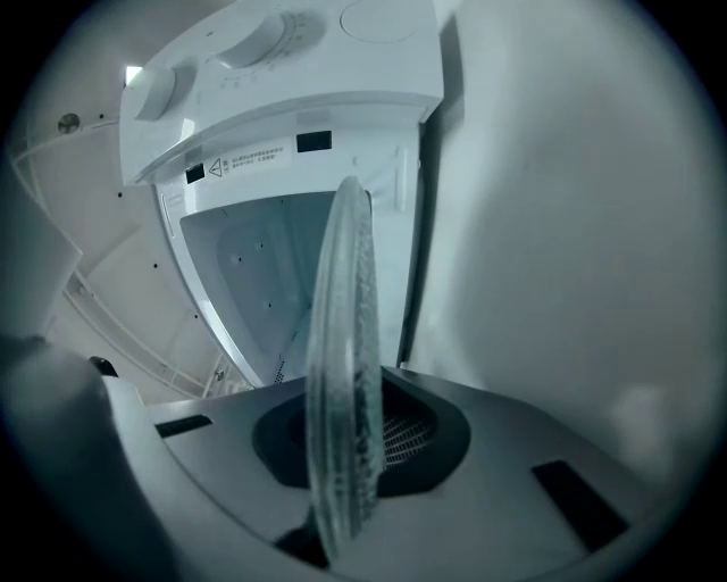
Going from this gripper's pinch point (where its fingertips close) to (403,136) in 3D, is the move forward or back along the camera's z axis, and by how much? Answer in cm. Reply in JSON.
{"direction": "back", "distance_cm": 2.5}

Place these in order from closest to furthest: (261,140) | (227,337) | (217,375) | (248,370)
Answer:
(261,140)
(227,337)
(248,370)
(217,375)

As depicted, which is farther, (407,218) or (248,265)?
(248,265)

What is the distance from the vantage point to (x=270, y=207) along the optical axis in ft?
0.901

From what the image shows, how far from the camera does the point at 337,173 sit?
0.095 metres

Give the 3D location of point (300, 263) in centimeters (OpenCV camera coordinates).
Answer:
(-16.2, -5.8, 40.1)

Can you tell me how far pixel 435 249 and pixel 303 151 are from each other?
0.374 feet

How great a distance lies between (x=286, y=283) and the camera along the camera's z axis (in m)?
0.369

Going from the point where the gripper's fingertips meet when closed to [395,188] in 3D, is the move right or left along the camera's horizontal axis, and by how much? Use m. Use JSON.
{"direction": "right", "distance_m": 0.026}

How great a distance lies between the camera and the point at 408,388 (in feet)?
0.244

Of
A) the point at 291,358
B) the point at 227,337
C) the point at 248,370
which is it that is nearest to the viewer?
the point at 227,337

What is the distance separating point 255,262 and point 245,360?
158 millimetres

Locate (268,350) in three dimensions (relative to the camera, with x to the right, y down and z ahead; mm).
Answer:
(-170, 111, 263)

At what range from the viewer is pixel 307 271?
1.374 feet

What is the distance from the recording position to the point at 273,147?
0.274ft

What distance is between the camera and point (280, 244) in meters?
0.328

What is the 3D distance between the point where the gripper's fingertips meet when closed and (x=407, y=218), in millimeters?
105

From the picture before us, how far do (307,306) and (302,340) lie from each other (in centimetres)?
11.5

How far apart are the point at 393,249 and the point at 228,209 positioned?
19.8 centimetres

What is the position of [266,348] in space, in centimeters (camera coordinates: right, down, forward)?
(-17.1, 10.5, 25.8)

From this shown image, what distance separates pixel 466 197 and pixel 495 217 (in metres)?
0.026

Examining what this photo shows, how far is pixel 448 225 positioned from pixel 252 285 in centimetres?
28.8

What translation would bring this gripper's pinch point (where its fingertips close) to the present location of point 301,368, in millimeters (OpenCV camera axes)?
(-115, 101, 186)

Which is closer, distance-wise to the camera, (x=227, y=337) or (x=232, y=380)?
(x=227, y=337)

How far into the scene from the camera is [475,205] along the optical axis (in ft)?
0.247

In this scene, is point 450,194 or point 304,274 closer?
point 450,194

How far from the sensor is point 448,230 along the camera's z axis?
0.105 m
